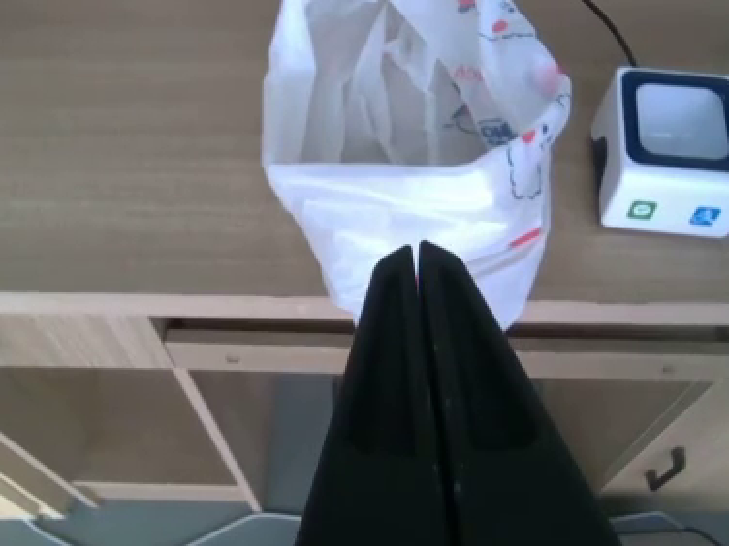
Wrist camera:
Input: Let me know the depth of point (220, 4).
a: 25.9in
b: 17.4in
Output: a
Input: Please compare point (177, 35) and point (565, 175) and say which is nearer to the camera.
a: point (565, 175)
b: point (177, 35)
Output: a
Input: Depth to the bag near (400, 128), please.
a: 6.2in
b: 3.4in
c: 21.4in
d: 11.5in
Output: c
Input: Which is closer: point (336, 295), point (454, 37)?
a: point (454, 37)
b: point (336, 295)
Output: b
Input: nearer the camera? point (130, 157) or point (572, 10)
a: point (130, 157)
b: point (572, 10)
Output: a
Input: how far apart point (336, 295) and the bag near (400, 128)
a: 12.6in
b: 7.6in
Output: b
